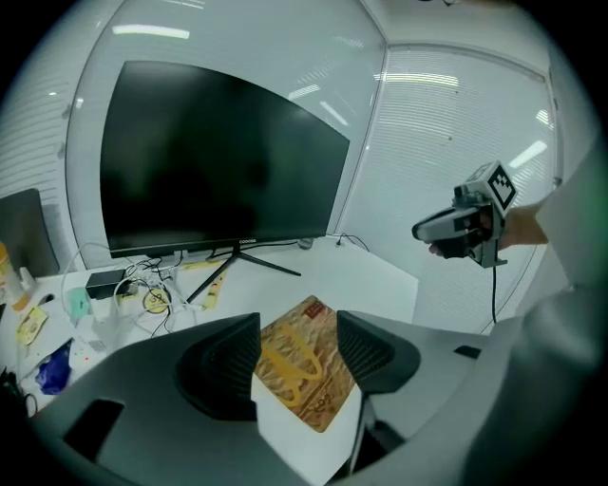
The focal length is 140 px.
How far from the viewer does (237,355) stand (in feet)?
0.214

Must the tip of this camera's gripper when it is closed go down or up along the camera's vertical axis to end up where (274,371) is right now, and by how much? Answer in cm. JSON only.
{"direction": "down", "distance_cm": 15.6}

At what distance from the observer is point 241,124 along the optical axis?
0.715 ft

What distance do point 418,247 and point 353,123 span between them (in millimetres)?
792

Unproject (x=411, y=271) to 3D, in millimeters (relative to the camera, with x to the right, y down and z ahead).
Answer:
(640, 160, 723)

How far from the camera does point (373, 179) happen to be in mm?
819

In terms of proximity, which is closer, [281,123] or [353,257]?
[281,123]

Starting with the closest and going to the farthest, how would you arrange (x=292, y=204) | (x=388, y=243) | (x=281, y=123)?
(x=281, y=123) < (x=292, y=204) < (x=388, y=243)

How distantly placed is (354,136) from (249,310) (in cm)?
97.9

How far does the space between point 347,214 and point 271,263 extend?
0.726m

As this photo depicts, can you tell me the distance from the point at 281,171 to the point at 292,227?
163 mm

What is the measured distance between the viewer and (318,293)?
1.315ft

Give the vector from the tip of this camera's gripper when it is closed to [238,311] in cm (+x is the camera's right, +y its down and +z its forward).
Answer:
(-14.8, 9.4, 16.8)

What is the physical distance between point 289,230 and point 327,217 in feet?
0.549

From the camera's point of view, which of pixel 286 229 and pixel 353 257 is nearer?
pixel 286 229

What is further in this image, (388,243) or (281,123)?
(388,243)

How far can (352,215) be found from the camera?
0.951m

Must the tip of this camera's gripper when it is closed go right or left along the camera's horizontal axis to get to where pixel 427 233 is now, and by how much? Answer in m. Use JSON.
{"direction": "right", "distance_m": 0.180}

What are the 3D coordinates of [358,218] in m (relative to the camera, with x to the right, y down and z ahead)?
(0.373, -0.171, 0.926)

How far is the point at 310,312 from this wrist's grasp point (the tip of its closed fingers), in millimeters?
243

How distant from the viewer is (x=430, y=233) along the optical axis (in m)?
0.175

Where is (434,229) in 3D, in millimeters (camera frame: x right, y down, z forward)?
(195, -22, 169)

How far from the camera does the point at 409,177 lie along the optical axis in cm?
67.0

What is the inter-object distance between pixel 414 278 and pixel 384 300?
390 mm

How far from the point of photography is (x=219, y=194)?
25.4 centimetres

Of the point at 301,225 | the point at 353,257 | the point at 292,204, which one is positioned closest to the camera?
the point at 292,204

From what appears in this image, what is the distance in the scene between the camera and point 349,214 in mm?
970
